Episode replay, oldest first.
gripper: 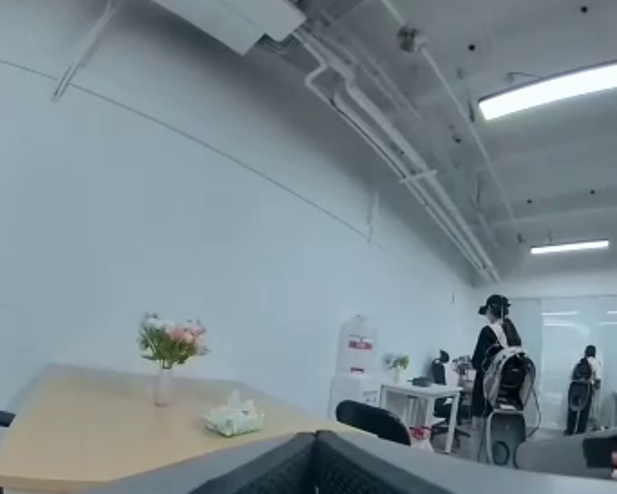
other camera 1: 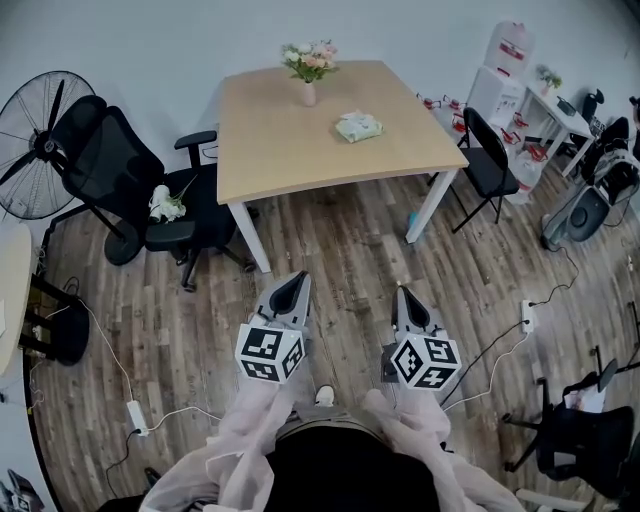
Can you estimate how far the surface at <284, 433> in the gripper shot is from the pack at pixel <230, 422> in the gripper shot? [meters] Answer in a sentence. The distance is about 0.19 meters.
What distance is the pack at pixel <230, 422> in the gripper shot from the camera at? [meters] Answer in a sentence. The camera is 0.60 meters from the pack at pixel <230, 422> in the gripper shot.
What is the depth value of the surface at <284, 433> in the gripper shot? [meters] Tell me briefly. Maybe 0.68 meters.
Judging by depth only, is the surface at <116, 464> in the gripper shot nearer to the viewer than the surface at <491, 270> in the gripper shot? Yes.
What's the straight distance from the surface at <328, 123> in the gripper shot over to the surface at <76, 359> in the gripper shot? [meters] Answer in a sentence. That's roughly 2.55 meters.
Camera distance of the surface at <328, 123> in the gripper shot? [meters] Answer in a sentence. It's about 2.50 meters away.
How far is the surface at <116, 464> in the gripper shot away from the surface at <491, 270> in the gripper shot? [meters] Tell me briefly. approx 5.03 meters
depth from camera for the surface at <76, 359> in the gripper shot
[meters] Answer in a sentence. Its depth is about 0.96 meters.
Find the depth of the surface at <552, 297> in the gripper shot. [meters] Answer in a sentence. The camera is 3.75 meters from the surface at <552, 297> in the gripper shot.
